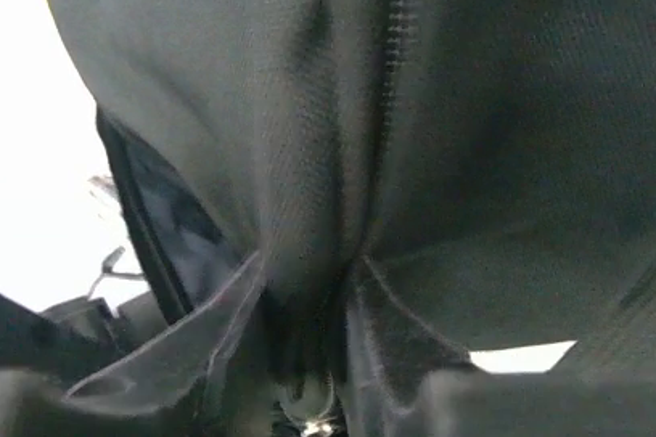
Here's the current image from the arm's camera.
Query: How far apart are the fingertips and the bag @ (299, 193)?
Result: Approx. 1.5 inches.
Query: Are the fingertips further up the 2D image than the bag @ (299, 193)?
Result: No.
